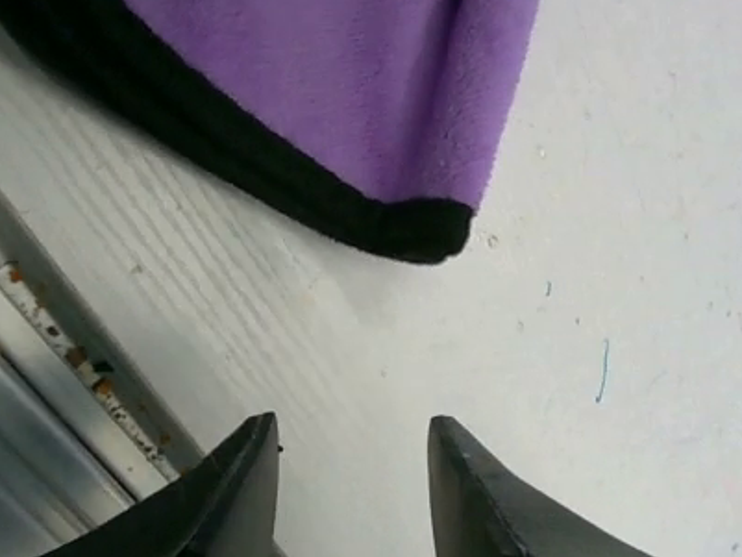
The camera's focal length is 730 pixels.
fingertips to the small soft purple microfibre towel seen at <363, 19> under 6 cm?
nope
